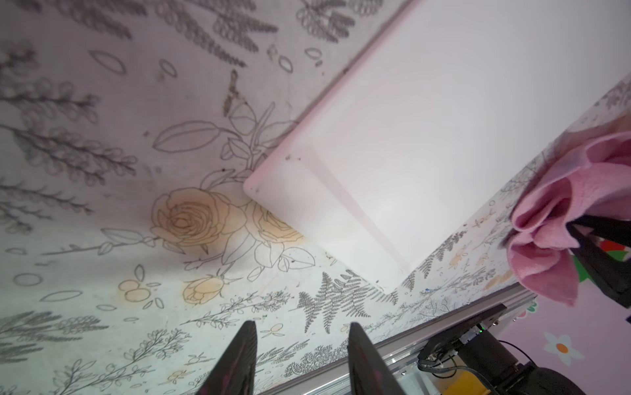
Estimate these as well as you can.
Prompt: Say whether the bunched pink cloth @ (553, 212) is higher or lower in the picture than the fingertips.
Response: higher

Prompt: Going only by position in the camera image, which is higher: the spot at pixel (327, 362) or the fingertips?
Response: the fingertips

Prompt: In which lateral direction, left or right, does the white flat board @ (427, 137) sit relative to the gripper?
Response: right

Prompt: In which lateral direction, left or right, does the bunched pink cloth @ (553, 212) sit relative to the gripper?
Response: right

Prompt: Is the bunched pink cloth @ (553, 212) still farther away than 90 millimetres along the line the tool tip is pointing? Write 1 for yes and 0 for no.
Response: 1

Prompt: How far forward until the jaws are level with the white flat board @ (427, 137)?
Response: roughly 54 millimetres

